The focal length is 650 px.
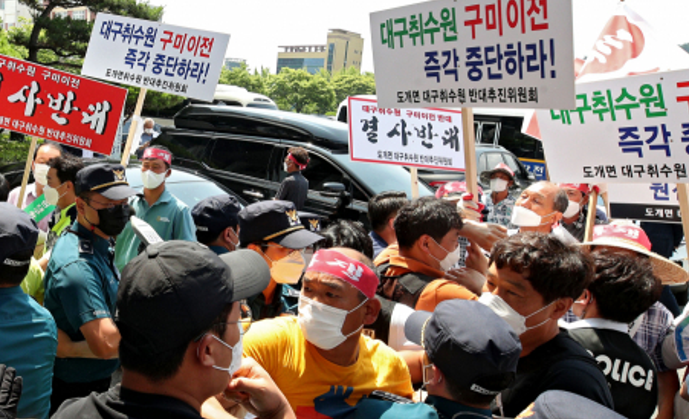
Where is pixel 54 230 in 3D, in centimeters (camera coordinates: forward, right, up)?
(424, -191, -14)

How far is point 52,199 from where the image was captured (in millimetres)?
4220

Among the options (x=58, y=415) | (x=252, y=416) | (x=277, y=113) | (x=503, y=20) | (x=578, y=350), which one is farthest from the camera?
(x=277, y=113)

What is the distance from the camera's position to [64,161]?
4.13 metres

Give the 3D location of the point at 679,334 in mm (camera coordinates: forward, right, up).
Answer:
(3220, 1633, -610)

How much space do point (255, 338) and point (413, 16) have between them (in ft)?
9.74

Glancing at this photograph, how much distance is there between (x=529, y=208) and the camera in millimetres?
5027

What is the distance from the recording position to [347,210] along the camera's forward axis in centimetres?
821

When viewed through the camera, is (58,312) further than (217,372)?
Yes

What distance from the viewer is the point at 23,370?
2.25 metres

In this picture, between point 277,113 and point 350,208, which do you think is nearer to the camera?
point 350,208

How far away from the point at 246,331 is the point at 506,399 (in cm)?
96

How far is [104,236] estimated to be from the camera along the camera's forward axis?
3.19 m

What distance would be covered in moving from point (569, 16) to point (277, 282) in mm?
2173

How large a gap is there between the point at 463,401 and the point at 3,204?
195cm

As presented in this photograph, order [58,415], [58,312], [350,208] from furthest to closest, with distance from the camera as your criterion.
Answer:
[350,208] → [58,312] → [58,415]

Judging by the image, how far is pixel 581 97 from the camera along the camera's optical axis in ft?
13.4

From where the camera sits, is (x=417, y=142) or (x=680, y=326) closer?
(x=680, y=326)

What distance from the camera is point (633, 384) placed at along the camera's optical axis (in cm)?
259

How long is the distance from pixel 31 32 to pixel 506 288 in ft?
68.5

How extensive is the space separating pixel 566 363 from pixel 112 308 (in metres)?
1.99

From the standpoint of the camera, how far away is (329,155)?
8662 mm

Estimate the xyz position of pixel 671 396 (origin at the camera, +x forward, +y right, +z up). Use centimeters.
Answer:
(331, 165, -95)
